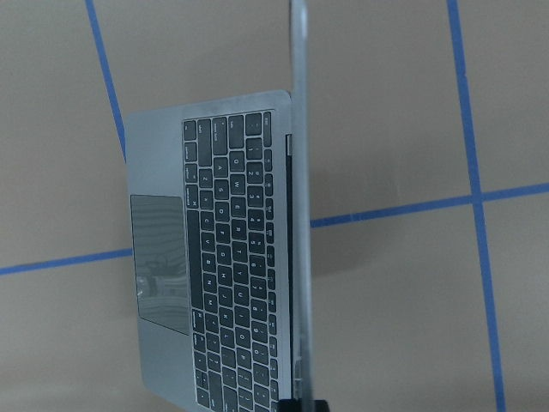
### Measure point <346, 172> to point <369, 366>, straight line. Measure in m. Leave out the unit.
0.241

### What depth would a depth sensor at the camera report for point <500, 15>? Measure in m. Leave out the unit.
0.401

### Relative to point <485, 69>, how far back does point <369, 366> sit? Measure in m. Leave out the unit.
0.079

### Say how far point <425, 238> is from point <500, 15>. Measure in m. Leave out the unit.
0.242

